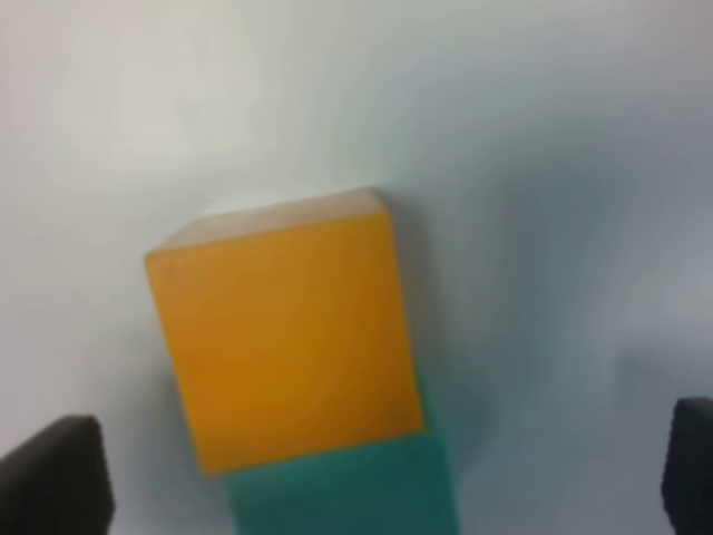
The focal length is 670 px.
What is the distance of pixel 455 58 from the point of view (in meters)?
0.148

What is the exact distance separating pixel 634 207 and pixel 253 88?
93mm

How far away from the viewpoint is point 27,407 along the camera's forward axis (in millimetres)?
155

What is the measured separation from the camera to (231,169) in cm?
14.9

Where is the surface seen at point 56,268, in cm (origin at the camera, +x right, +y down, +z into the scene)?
(-6.5, -0.1, 14.9)

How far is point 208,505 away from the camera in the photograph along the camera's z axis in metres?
0.165

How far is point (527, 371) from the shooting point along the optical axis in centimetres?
16.7

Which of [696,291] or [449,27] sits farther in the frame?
[696,291]

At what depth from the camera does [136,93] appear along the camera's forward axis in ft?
0.471

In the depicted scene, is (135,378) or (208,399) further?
(135,378)

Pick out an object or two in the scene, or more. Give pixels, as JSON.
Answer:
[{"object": "teal cube", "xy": [347, 490]}, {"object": "orange cube", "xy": [285, 326]}]

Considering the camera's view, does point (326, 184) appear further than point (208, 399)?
Yes

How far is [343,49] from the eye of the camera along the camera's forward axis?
14.5 centimetres

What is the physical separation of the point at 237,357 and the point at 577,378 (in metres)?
0.094

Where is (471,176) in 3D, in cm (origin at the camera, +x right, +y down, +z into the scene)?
(2.7, -2.2, 15.5)

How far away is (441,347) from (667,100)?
77 millimetres

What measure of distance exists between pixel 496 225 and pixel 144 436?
0.317 ft

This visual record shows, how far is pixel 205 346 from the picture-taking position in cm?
11.5
